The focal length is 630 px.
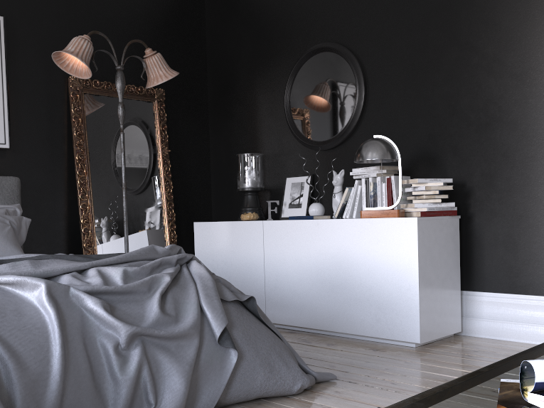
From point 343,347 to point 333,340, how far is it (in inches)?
10.2

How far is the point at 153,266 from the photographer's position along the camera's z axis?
312 centimetres

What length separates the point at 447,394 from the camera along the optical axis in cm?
120

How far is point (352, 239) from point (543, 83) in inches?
65.0

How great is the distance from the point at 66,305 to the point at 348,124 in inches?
127

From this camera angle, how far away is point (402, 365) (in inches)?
147

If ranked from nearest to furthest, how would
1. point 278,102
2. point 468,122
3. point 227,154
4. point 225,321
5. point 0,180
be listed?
point 225,321 → point 468,122 → point 0,180 → point 278,102 → point 227,154

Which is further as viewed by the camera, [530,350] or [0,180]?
[0,180]

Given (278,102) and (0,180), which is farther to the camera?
(278,102)

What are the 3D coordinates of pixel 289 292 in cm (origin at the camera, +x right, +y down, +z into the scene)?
(14, 70, 497)

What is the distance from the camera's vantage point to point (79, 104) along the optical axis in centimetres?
560

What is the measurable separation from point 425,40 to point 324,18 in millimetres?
1072

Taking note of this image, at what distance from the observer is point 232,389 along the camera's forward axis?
2964 millimetres

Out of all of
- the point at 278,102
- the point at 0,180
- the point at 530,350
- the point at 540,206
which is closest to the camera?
the point at 530,350

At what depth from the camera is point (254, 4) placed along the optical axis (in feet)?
20.3

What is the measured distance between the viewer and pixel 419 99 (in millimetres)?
4872

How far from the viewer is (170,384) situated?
2.72m

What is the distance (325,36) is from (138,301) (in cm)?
343

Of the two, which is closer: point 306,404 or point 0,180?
point 306,404

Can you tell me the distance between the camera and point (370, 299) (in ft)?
14.5

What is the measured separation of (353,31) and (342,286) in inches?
85.9

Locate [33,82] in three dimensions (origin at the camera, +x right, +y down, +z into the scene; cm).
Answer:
(-200, -101, 539)

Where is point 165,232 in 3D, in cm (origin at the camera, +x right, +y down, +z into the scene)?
(-102, 28, 607)
